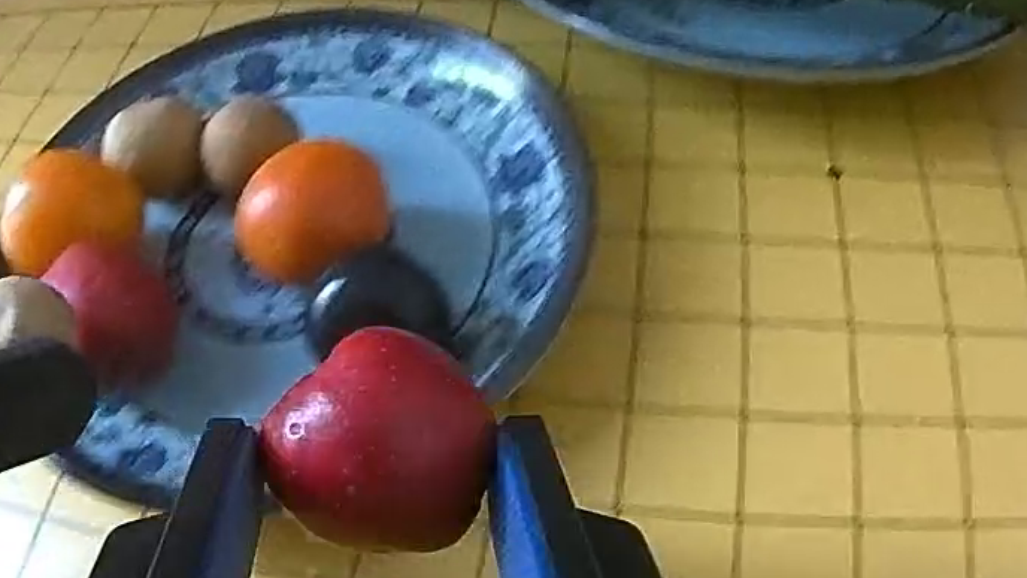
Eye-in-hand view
the blue-patterned plate located at [688, 15] vs the red apple located at [381, 447] nearer ... the red apple
width across the red apple located at [381, 447] ... 2.9 cm
